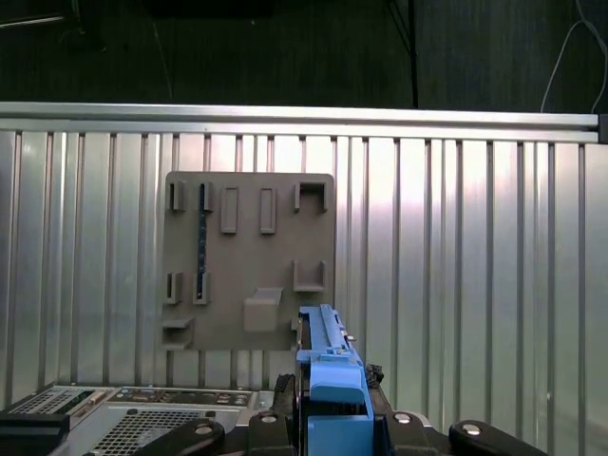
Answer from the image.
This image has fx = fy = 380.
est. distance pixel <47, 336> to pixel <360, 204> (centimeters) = 42.3
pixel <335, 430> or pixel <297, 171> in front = pixel <335, 430>
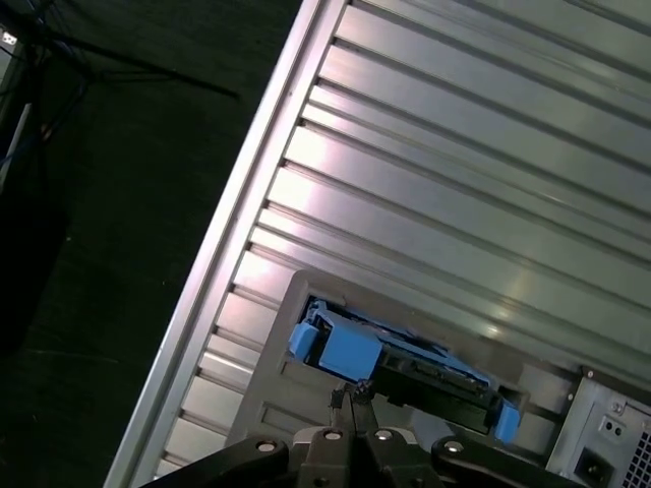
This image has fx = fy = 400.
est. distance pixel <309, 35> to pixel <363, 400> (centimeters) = 32.4
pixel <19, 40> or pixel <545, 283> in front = pixel <545, 283>
